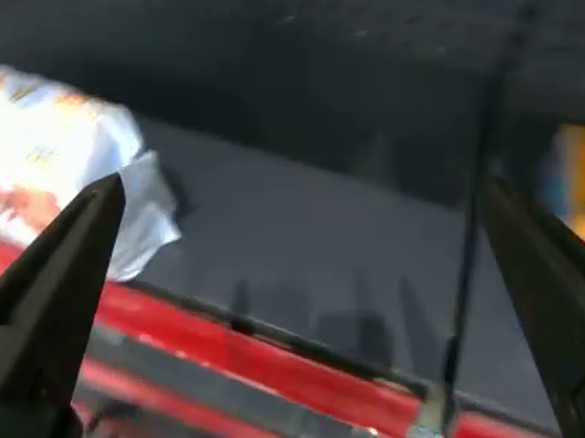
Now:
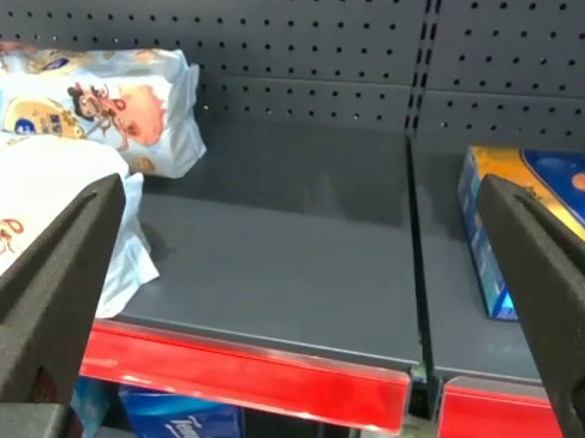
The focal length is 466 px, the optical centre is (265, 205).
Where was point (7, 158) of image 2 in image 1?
[10, 120]
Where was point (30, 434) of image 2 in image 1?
on the gripper
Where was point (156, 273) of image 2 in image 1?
[177, 234]
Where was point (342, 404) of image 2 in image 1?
[345, 407]
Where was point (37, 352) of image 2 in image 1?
on the gripper
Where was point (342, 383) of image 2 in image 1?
[351, 392]
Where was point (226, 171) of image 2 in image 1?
[270, 109]
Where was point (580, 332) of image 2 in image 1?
on the gripper
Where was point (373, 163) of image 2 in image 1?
[442, 116]
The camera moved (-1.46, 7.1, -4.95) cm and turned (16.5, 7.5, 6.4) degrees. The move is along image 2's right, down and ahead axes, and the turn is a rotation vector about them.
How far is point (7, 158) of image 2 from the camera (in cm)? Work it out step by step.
Same point in image 1: (10, 120)
Lens distortion: small
With the camera's turn undone = (10, 120) rotated by (-16.5, -7.5, -6.4) degrees = (-76, 289)
Disparity in y = 289 − 158 = 131 px
Pixels from centre = 289 − 205 = 84 px
Depth = (focal length × move down − pixels from centre × move ahead) / disparity = (466 × 7.1 − 84 × (-4.95)) / 131 = (3308.6 − (-415.8)) / 131 = 3724.4 / 131 = 28.4 cm
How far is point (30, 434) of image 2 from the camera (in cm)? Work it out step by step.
Same point in image 1: it moves with the camera, so can't triangulate
Depth ≈ 5.9 cm
